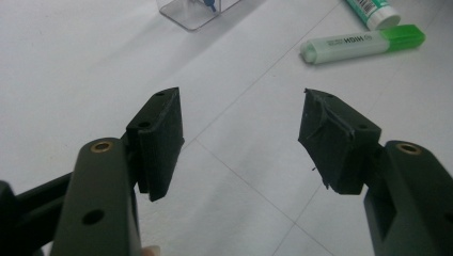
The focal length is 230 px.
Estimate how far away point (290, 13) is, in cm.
25.9
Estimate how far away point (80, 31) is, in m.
0.24
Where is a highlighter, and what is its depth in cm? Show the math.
Position in the image: (340, 47)
Endpoints: (302, 53), (423, 33)
Apparent size = sqrt((423 - 302)^2 + (53 - 33)^2) = 123 px
Actual size ≈ 12.0 cm
Distance from the camera = focal length * actual size / apparent size = 230 * 12.0 / 123 = 22.4 cm
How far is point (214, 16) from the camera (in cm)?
25.2
